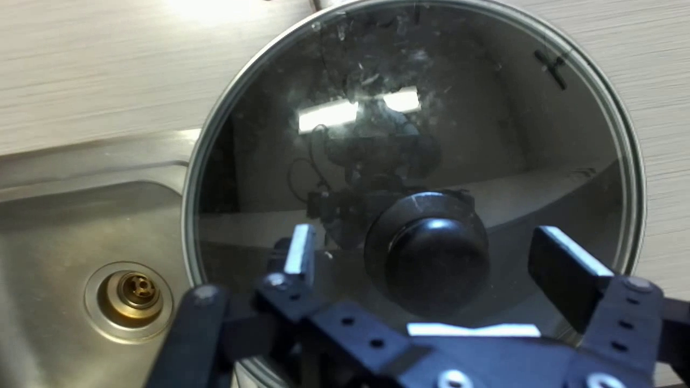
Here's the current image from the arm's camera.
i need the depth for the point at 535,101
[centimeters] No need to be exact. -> Roughly 21 centimeters.
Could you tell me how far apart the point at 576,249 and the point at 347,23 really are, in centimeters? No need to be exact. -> About 14 centimeters apart.
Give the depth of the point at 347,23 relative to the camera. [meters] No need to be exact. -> The depth is 0.19 meters.
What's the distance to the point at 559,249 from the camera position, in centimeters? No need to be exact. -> Close to 14 centimeters.
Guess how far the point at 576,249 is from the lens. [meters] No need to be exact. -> It's 0.14 meters away.
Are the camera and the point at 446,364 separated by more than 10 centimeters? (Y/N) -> N
